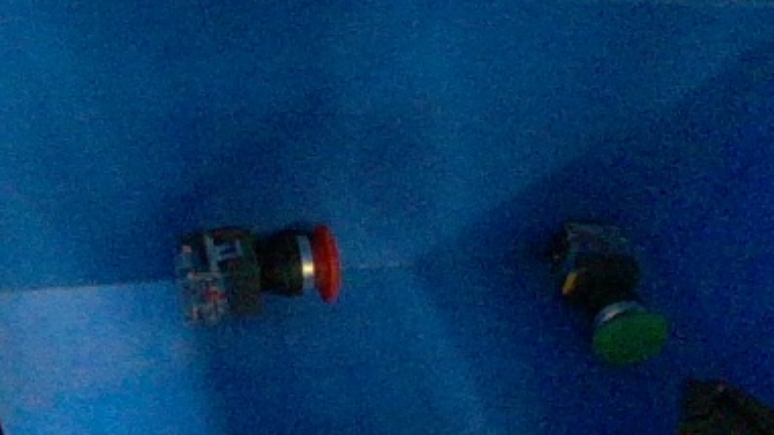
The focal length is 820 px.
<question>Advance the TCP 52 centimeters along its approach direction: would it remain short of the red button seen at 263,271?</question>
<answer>No.</answer>
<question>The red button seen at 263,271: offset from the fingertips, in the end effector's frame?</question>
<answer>Go 13 millimeters left, 143 millimeters down and 249 millimeters forward.</answer>
